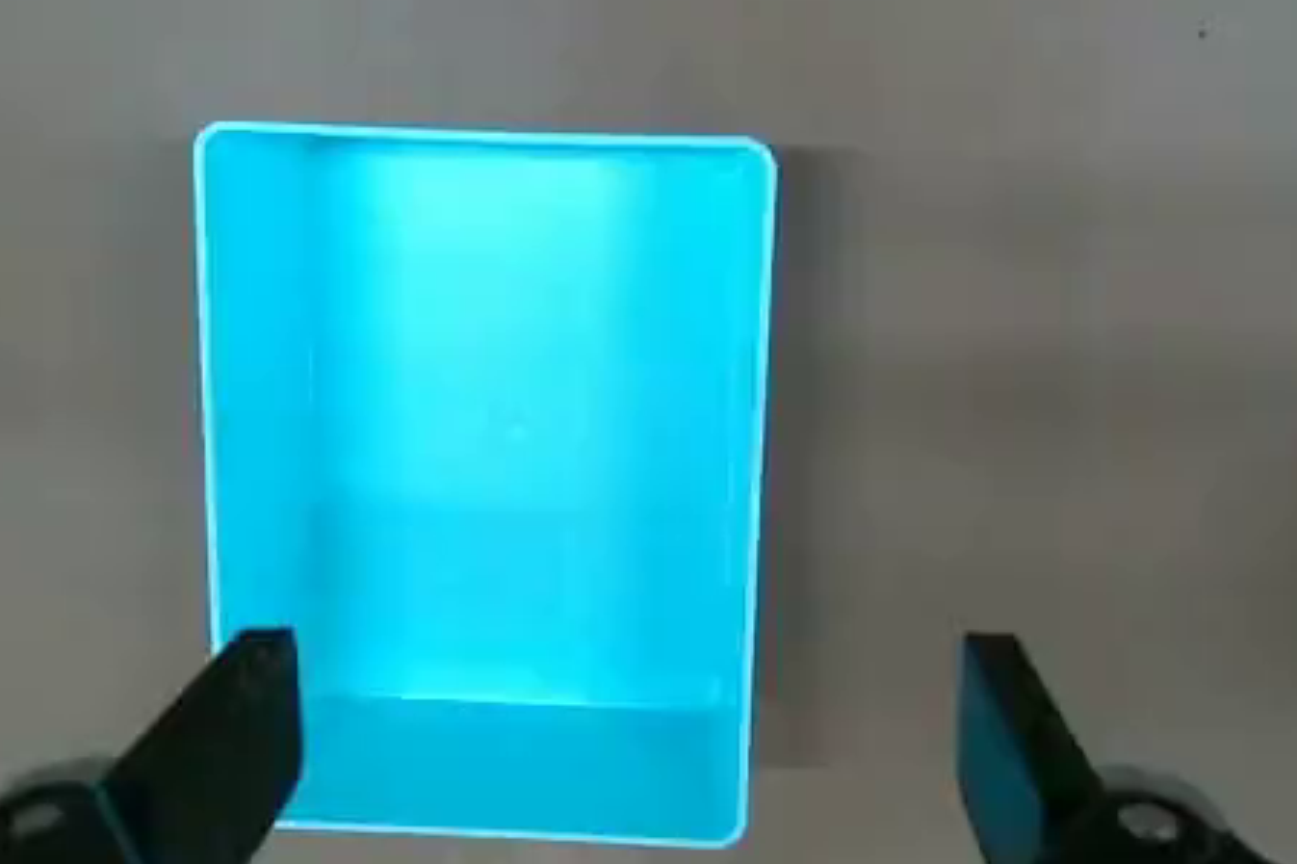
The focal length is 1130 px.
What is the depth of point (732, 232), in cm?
56.5
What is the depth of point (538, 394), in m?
0.580
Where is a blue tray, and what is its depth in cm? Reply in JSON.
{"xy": [489, 342], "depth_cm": 57.6}
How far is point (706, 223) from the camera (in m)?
0.564
